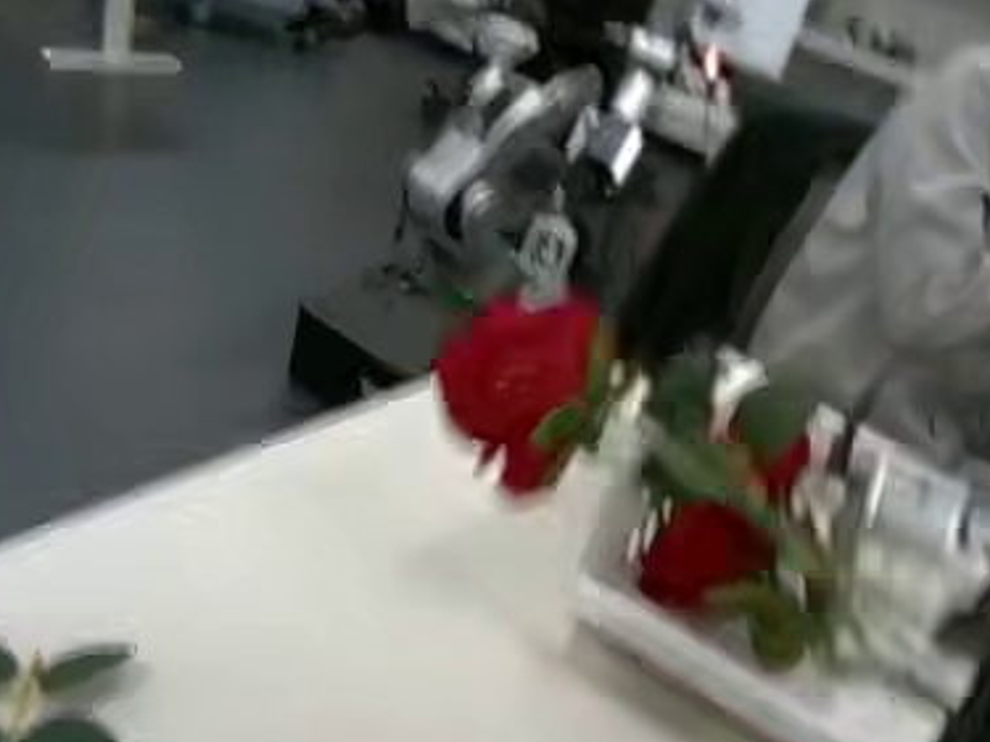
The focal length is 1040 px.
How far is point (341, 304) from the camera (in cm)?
243.9
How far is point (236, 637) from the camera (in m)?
0.566
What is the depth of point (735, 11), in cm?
269.7
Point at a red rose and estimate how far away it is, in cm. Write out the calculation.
Pixel: (690, 555)
Opposite edges: (639, 582), (749, 525)
Span in the image = √((749 − 639)² + (582 − 525)²) = 124 px
True span ≈ 8.1 cm
Depth = focal length × true span / span in the image = 1040 × 8.1 / 124 = 67.9 cm
